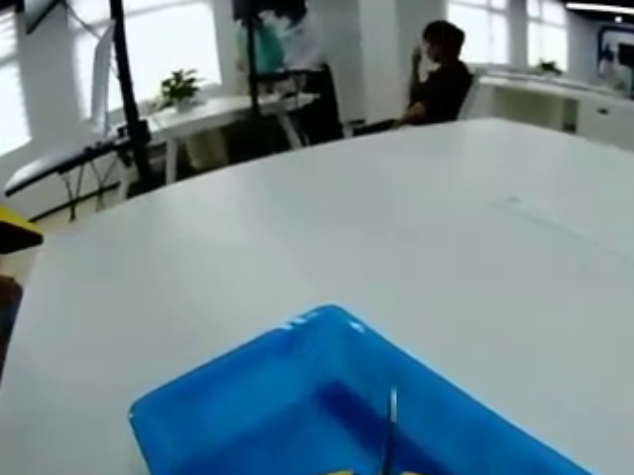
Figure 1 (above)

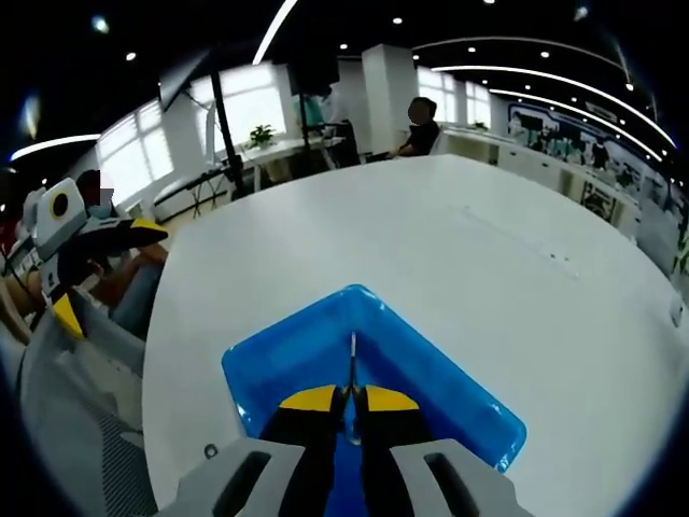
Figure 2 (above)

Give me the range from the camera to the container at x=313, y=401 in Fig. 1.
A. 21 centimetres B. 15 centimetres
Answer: A
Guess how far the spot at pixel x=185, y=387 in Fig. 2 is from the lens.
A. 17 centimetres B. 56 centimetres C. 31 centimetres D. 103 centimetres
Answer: A
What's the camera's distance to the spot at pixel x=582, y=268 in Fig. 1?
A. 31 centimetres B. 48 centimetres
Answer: A
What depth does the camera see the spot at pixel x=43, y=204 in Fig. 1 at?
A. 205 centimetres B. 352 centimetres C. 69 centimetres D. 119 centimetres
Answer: B
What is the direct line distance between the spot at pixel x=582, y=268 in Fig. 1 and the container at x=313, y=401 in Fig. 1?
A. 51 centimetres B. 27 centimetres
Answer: B
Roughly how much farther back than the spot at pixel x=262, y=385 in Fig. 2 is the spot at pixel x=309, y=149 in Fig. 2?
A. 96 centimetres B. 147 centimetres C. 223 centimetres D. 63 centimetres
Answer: B
